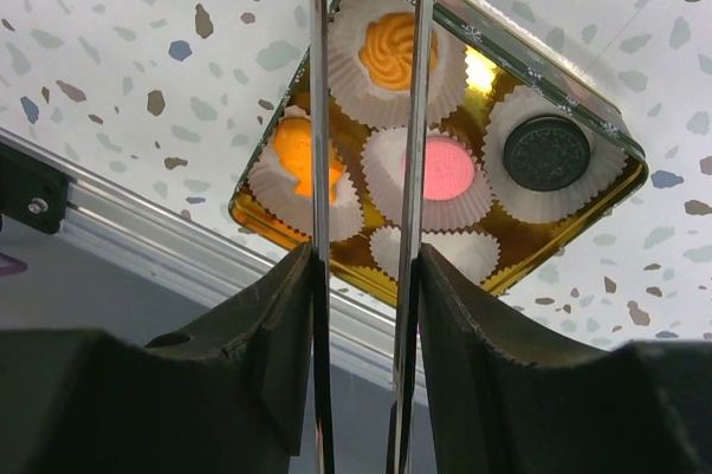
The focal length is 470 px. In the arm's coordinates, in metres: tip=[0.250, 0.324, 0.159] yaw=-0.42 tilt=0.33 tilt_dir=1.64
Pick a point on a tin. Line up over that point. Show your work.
Tin: at (538, 72)
Going straight down, the gripper lands at: (406, 98)
Offset right in the picture ~ 0.063 m
Offset up in the picture ~ 0.027 m
Picture right, in the arm's axes = (cos(yaw), sin(yaw)) = (cos(-0.42), sin(-0.42)) = (0.913, -0.408)
Picture up, in the arm's axes = (-sin(yaw), cos(yaw)) = (0.408, 0.913)
Move = offset right * picture right + offset up * picture up = 0.063 * (0.913, -0.408) + 0.027 * (0.408, 0.913) = (0.069, -0.001) m
Target = tip + move = (0.250, 0.324) + (0.069, -0.001) = (0.319, 0.323) m
Length of the move = sqrt(0.069**2 + (-0.001)**2) = 0.069 m
Already lined up (within 0.02 m)? 0.069 >= 0.02, so no
